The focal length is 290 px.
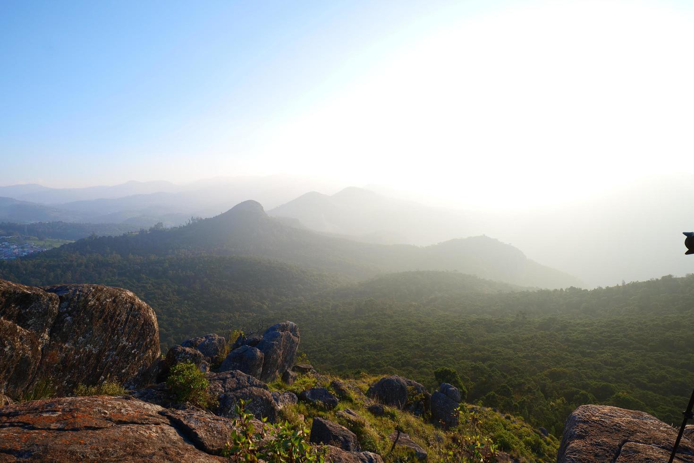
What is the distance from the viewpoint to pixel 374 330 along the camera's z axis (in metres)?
58.0

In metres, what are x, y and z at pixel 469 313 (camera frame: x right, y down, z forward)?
(29.54, 19.94, 69.19)

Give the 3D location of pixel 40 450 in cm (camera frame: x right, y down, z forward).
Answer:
(-444, 316, 414)

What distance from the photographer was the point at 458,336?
4925cm

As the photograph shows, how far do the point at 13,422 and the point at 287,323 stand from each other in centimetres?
2156

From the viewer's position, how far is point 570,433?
7594mm

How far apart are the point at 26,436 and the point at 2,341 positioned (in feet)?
16.9

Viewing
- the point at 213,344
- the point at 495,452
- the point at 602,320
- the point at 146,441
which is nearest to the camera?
the point at 146,441

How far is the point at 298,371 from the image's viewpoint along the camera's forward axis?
78.4ft

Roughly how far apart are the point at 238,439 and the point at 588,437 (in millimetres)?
8412

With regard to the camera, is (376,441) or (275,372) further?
(275,372)

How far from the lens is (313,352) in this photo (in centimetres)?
4884

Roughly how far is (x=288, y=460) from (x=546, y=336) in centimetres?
5428

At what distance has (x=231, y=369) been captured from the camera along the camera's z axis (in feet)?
56.3

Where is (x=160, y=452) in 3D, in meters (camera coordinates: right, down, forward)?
(-3.29, 3.90, 5.04)

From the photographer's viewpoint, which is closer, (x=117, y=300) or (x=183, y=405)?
(x=183, y=405)

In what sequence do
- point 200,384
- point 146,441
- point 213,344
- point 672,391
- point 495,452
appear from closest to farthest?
point 146,441
point 495,452
point 200,384
point 213,344
point 672,391

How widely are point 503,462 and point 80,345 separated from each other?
18.7m

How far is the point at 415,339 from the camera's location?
49188 millimetres

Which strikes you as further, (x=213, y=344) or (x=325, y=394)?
(x=213, y=344)

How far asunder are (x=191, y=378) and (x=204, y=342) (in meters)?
11.6

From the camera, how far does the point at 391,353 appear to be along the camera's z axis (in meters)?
43.5

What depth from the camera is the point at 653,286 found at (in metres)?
55.4
